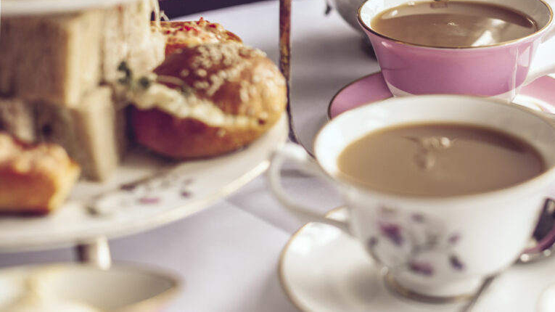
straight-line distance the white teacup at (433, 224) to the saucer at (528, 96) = 0.22m
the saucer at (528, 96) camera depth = 0.68m
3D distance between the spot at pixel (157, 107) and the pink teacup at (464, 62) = 0.16m
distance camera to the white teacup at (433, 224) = 0.47m
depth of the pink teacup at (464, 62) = 0.60m
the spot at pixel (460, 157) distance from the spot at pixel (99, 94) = 0.16m
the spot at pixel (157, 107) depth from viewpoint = 0.54m
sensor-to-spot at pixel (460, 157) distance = 0.51m
